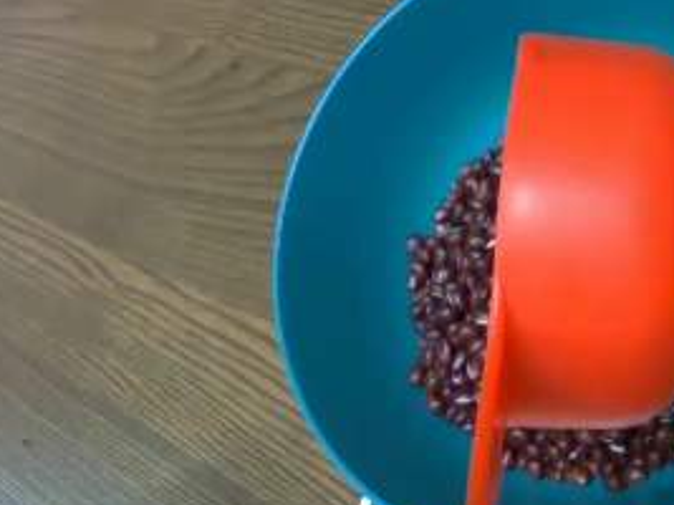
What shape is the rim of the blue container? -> Round and curved
how far away is the spot at pixel (x=342, y=289) from the camera in this shot -> 0.269 m.
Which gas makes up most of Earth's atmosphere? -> Nitrogen
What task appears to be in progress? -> Someone or something seems to be tipping a cup over to pour its contents into a bowl.
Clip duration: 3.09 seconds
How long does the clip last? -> The clip lasts 3.09 seconds.
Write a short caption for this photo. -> Beans being poured into a bowl
